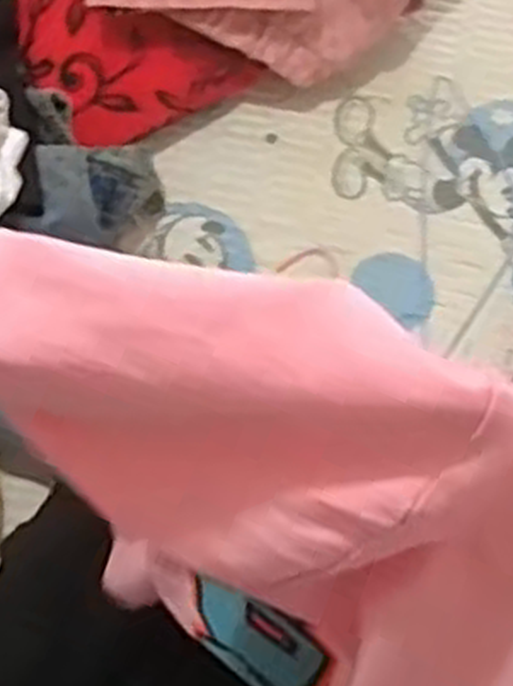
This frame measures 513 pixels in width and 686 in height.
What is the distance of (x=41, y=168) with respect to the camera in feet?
3.33

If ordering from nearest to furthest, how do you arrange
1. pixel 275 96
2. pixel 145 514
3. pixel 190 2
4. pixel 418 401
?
pixel 418 401 → pixel 145 514 → pixel 190 2 → pixel 275 96

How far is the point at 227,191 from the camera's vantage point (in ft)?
3.82

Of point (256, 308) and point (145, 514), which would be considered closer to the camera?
point (256, 308)

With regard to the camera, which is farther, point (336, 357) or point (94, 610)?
point (94, 610)

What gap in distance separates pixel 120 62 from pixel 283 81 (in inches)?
7.55

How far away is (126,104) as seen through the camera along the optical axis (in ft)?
3.65

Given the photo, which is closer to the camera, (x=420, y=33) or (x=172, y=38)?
(x=172, y=38)

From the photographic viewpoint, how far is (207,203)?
1157 millimetres

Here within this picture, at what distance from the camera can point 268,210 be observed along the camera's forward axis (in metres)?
1.16

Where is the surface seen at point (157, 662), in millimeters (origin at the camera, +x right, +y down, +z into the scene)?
(-89, 283, 975)

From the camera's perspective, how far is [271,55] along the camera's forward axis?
44.79 inches

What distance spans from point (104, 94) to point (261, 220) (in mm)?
220

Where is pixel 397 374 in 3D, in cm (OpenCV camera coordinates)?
(3.7, 0.8, 28.2)

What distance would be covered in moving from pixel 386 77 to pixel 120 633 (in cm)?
68.4

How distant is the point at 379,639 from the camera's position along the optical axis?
1.193 feet

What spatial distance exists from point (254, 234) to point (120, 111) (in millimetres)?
199

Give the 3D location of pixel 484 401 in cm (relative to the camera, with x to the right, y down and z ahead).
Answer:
(5.8, 1.5, 27.7)

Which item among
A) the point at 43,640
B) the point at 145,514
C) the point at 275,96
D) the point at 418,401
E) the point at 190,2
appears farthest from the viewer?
the point at 275,96

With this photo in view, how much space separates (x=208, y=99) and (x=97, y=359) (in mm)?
908

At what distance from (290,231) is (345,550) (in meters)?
0.85

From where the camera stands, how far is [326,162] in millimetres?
1181

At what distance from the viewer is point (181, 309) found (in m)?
0.29
